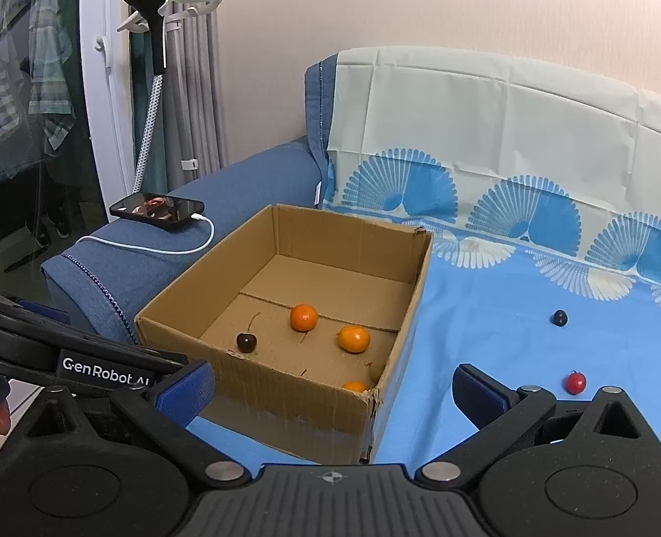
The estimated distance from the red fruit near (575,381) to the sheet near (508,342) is 12.7 centimetres.
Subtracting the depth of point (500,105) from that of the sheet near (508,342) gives -15.9 centimetres.
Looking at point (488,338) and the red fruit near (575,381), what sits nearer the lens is the red fruit near (575,381).
